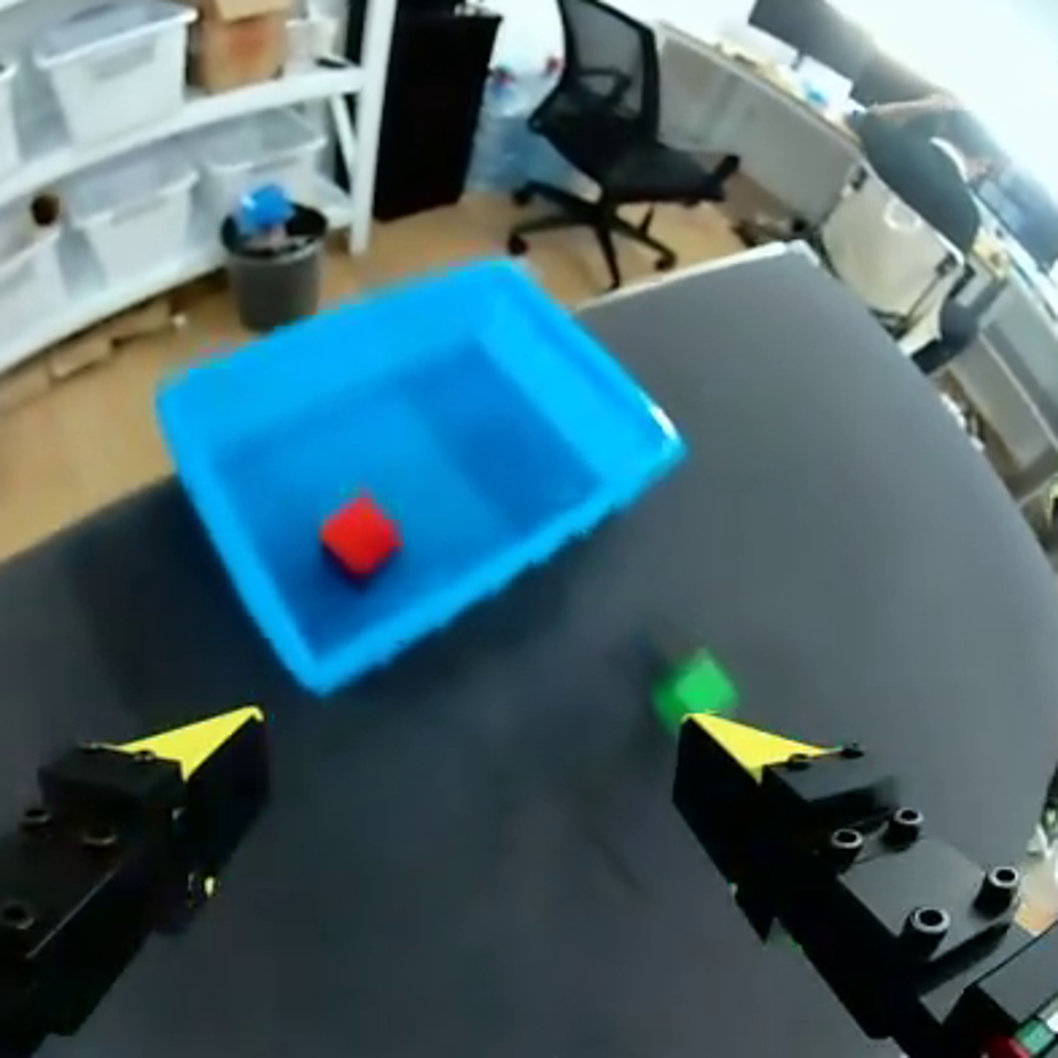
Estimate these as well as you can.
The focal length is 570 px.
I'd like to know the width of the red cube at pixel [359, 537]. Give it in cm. 3.5 centimetres
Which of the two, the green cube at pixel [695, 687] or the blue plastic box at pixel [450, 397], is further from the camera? the blue plastic box
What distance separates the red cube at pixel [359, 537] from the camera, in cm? 27.4 centimetres
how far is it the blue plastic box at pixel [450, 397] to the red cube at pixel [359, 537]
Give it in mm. 130 millimetres
